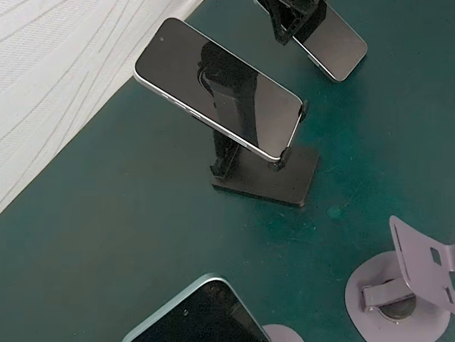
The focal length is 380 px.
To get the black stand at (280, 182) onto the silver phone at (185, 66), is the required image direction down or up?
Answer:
Up.
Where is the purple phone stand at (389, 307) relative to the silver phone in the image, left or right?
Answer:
Right.
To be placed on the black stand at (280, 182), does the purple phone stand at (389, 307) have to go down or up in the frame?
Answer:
Up.
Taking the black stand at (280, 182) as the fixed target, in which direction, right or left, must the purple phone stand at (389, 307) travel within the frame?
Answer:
Left.
